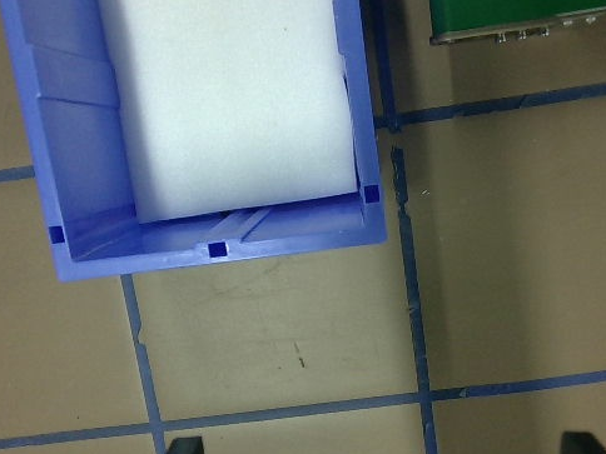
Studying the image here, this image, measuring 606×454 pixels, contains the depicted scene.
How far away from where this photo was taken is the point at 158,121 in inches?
17.48

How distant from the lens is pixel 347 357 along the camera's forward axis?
49.8cm

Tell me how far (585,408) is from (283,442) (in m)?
0.27

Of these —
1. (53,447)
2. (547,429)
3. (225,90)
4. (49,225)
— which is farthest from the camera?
(53,447)

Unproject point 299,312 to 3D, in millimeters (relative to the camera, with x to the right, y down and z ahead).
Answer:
(-3, 73, 495)

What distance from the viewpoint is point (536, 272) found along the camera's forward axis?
470 millimetres

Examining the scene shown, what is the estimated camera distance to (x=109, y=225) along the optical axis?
0.41 meters

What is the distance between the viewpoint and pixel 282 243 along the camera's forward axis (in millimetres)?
343

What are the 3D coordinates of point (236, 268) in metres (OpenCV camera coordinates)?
(-0.057, 0.035, 0.494)

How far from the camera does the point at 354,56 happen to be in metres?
0.32

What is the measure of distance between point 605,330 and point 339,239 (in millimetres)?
279

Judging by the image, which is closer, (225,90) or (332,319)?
(225,90)

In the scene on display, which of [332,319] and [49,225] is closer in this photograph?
[49,225]

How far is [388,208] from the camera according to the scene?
1.551ft

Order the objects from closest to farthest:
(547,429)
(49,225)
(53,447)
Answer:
(49,225)
(547,429)
(53,447)

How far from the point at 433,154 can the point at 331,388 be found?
0.22 metres

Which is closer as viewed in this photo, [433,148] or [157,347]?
[433,148]

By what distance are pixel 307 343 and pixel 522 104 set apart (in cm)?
26.4

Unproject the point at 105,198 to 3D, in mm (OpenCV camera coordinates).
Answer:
(-137, -20, 411)

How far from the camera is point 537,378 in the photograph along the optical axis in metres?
0.48

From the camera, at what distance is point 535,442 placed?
494mm

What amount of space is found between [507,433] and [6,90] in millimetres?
512

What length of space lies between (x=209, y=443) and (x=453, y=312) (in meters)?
0.25
